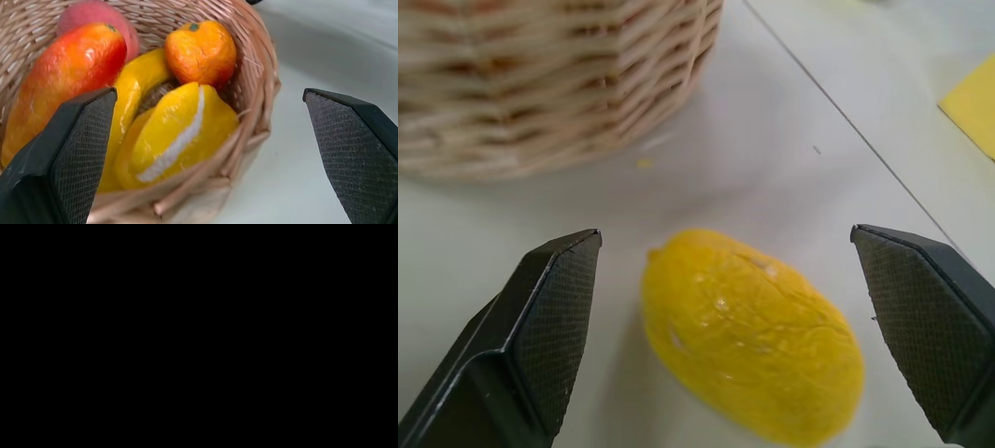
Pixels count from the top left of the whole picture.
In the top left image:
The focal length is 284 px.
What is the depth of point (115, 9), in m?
0.235
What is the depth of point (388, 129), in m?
0.068
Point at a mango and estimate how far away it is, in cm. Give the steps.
Position in the image: (63, 72)
Opposite edges: (8, 121), (120, 33)
Size in the image = sqrt((120 - 8)^2 + (121 - 33)^2) = 142 px
True size: about 9.5 cm
Distance from the camera = focal length * true size / size in the image = 284 * 9.5 / 142 = 19.0 cm
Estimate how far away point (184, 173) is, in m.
0.113
